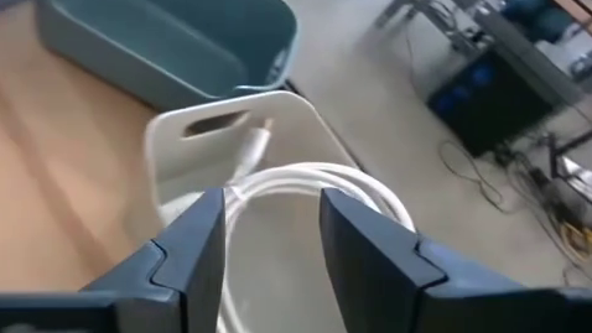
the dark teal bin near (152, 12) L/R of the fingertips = Left
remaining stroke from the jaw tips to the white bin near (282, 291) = 13.3 cm
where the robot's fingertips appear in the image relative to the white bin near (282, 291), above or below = Above
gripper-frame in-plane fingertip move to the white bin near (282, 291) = Right: 1.7 cm; down: 14.4 cm
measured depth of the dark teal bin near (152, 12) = 39.9 cm
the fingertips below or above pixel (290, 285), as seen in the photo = Above
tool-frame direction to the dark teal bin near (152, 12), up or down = Up
